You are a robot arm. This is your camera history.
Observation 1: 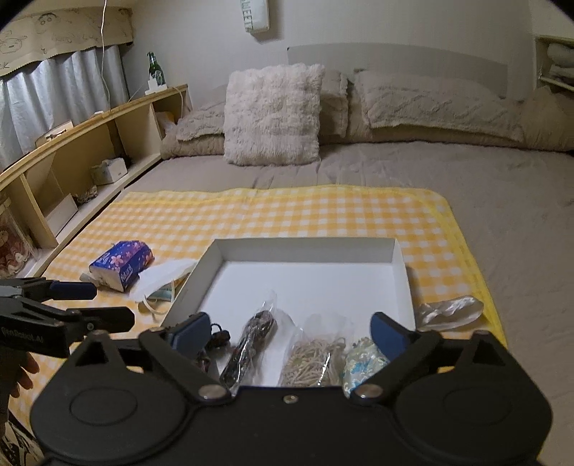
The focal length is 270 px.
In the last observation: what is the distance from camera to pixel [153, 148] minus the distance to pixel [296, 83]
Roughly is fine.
309 mm
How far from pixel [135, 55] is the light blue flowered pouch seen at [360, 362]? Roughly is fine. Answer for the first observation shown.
1736 mm
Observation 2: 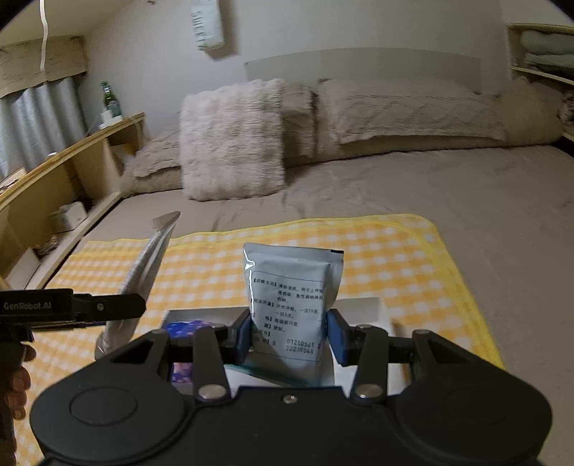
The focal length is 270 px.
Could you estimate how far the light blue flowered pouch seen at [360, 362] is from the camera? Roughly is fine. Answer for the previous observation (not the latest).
255 mm
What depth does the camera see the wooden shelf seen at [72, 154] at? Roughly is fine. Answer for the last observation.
650 mm
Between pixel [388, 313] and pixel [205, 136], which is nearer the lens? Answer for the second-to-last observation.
pixel [388, 313]
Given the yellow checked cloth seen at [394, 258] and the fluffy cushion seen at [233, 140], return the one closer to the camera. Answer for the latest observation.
the yellow checked cloth
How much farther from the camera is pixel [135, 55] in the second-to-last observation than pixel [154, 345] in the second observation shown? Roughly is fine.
942 mm
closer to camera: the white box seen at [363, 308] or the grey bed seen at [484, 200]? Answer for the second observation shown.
the white box
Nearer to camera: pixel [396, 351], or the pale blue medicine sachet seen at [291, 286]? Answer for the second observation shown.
pixel [396, 351]
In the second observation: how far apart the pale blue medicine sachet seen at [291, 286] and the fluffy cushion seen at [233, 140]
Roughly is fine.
683 mm
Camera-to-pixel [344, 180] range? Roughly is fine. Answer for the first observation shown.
682 mm
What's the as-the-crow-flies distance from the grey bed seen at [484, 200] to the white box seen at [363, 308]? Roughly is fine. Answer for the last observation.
470 mm
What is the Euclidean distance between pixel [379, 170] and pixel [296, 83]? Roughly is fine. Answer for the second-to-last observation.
390 mm
